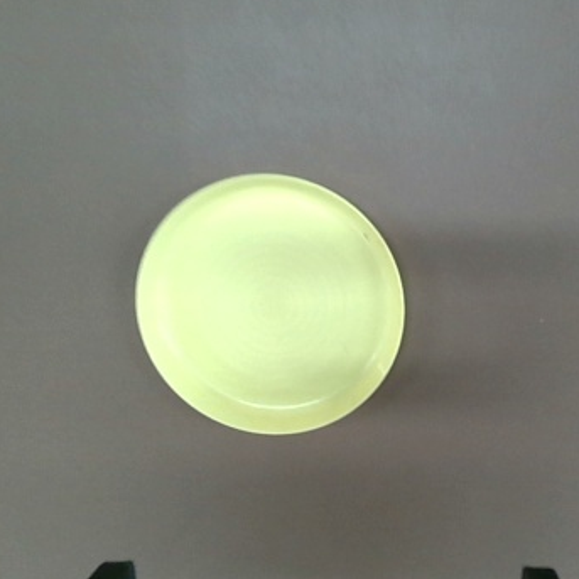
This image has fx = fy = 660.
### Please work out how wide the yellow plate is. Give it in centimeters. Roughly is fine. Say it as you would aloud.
nineteen centimetres

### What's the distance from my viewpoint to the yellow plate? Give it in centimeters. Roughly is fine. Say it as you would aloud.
forty-six centimetres

